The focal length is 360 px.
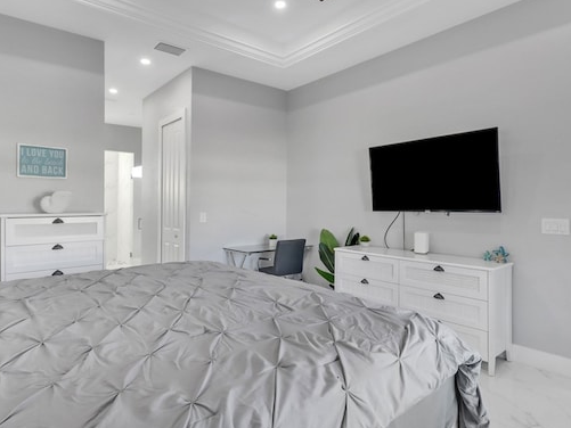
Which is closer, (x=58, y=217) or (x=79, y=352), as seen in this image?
(x=79, y=352)

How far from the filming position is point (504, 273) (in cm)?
287

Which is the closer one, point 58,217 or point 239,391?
point 239,391

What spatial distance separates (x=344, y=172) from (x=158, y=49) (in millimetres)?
2426

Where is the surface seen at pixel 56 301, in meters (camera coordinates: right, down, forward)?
(-0.95, 0.36, 1.42)

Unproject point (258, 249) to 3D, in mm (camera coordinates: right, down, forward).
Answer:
(-340, 436, 4307)

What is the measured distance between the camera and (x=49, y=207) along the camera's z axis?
3.03 metres

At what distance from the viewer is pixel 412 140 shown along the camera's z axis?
12.0 feet

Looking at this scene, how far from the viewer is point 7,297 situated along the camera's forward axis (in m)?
1.47

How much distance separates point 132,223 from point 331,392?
7.06m

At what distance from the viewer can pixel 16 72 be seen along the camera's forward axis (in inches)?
119

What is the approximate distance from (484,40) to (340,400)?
3.33 meters

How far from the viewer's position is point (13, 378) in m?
0.82

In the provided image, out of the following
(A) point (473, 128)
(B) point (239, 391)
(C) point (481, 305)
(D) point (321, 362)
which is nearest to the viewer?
(B) point (239, 391)

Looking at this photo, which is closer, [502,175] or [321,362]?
[321,362]

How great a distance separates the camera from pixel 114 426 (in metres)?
0.68

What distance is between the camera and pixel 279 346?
1063mm

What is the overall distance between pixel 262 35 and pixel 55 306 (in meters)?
3.42

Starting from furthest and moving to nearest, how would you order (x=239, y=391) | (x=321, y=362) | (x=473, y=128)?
1. (x=473, y=128)
2. (x=321, y=362)
3. (x=239, y=391)

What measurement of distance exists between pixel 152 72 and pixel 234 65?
1058 millimetres

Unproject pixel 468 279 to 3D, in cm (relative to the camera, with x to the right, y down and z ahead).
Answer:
(137, 50, 279)

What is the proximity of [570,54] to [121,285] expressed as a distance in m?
3.39

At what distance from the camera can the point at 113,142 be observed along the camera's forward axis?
274 inches
